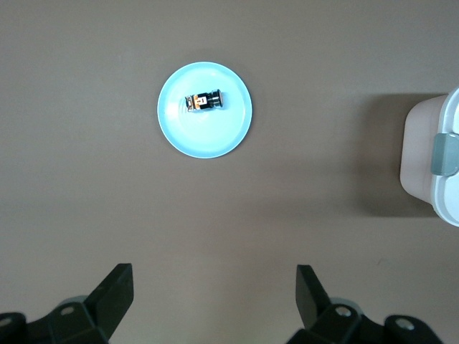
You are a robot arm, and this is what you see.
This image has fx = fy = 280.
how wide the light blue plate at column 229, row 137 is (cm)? 18.7
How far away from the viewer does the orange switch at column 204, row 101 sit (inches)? 20.5
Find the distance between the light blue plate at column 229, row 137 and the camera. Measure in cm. 56.7
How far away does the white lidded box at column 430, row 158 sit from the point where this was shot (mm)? 461
